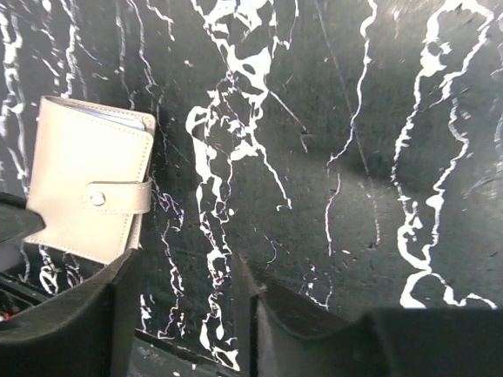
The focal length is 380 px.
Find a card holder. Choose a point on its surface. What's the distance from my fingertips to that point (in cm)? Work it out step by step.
Where the fingertips would meet: pixel (184, 257), depth ≈ 14.9 cm
Card holder: pixel (89, 182), depth ≈ 24.9 cm
Ahead = object depth - fingertip depth = 24.9 - 14.9 = 10.0 cm
Right of the fingertips ≈ -6.8 cm
Down from the fingertips ≈ -3.8 cm
Distance = √(ahead² + right² + down²) = √(10.0² + (-6.8)² + (-3.8)²) = 12.7 cm
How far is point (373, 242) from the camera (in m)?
0.22
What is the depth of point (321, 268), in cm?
24.6
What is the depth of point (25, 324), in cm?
7.5
